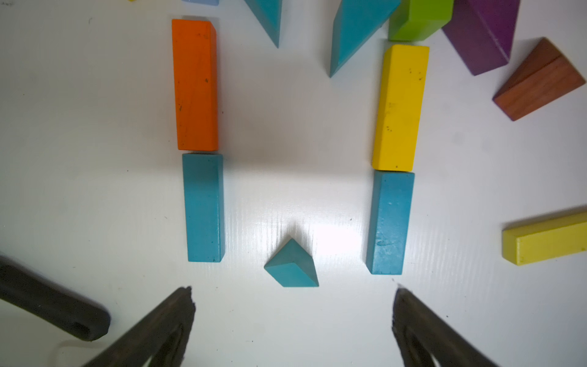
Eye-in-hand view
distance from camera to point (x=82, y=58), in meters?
The camera is 0.165 m from point (x=82, y=58).
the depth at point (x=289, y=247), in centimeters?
The depth is 18.4 cm.
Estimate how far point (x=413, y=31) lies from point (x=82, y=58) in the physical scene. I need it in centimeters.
25.9 cm
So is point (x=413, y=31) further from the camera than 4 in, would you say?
yes
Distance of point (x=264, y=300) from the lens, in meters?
Around 0.207 m.
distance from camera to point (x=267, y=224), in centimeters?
It's roughly 19.3 cm from the lens.
